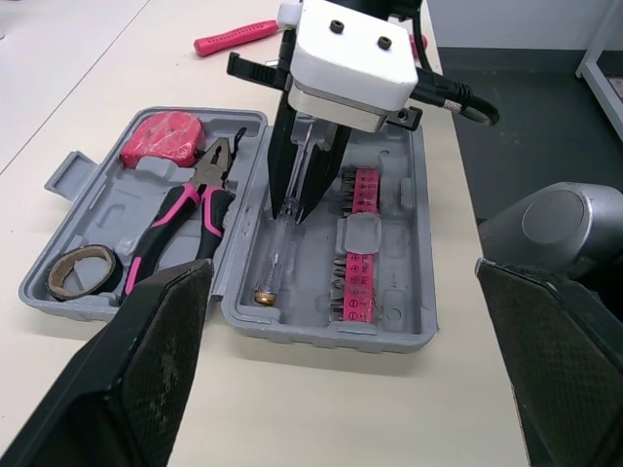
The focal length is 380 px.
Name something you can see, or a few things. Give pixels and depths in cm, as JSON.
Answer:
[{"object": "tool case", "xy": [399, 195], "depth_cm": 27.8}, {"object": "pliers", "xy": [190, 213], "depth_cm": 27.9}, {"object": "pink tape measure", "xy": [160, 139], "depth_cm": 31.7}, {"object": "tape roll", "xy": [80, 270], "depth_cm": 25.3}]

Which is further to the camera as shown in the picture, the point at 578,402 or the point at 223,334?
the point at 223,334

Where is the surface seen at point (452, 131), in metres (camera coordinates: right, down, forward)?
(0.123, -0.091, 0.338)

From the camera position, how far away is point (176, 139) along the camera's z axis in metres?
0.315

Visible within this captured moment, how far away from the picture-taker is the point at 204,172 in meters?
0.296

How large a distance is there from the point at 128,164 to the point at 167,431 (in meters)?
0.294

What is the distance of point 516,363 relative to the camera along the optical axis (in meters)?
0.083

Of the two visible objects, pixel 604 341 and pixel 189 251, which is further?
pixel 189 251

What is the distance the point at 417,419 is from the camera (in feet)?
0.639

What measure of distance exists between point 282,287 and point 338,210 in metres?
0.073

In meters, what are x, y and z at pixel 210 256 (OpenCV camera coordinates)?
(-0.067, 0.014, 0.247)

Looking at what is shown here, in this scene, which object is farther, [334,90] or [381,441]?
[381,441]

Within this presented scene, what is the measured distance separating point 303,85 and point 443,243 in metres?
0.168

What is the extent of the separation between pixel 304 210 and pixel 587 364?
0.202 meters

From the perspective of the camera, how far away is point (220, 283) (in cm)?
23.1

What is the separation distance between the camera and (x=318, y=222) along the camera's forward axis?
0.269 meters

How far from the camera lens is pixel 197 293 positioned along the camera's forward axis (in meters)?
0.088

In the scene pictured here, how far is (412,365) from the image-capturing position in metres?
0.212
